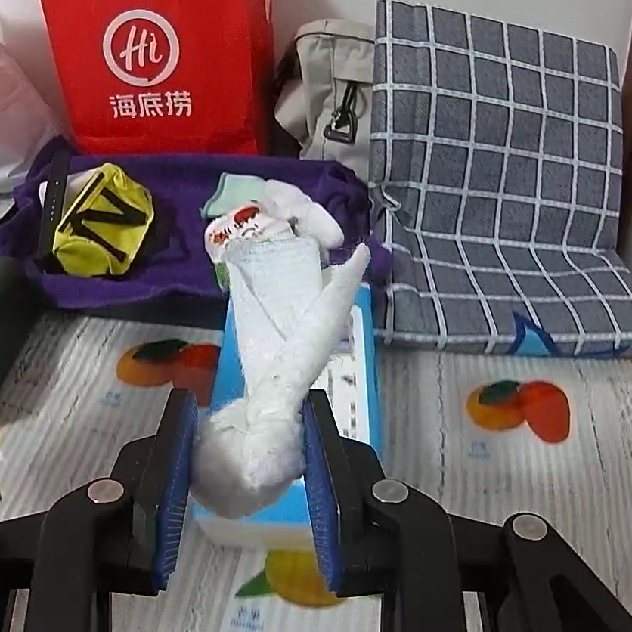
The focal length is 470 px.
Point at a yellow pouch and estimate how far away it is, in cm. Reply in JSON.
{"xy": [101, 229], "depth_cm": 38.9}
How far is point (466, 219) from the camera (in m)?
0.388
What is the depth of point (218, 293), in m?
0.315
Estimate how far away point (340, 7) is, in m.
0.470
